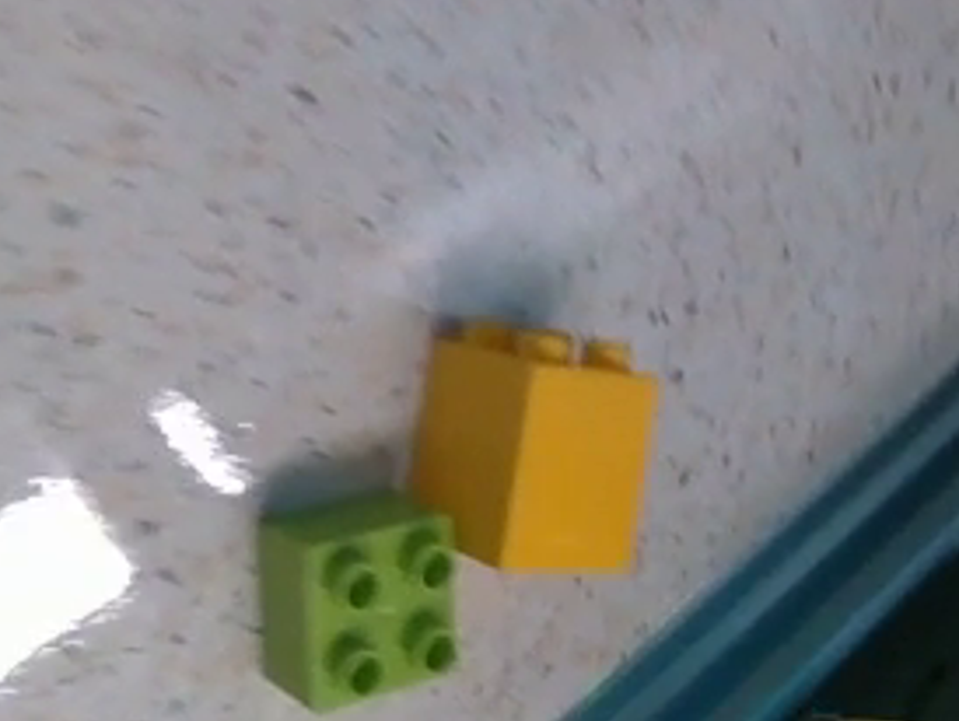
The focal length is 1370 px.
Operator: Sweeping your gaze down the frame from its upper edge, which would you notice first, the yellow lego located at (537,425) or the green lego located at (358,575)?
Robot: the yellow lego
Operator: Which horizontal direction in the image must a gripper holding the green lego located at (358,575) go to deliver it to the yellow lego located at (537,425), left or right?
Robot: right
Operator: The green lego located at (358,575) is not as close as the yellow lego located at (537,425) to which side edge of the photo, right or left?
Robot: right
